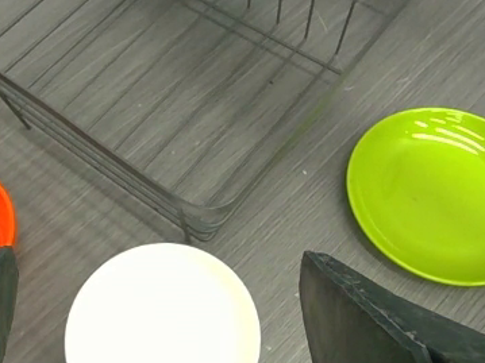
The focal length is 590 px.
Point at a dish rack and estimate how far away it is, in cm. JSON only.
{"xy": [176, 84], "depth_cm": 52.0}
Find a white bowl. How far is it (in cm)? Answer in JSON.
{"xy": [164, 329], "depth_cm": 35.8}
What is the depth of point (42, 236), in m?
0.46
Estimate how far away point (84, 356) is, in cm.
34.9
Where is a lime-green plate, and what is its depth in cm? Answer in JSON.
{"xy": [446, 181], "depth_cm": 45.6}
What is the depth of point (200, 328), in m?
0.36
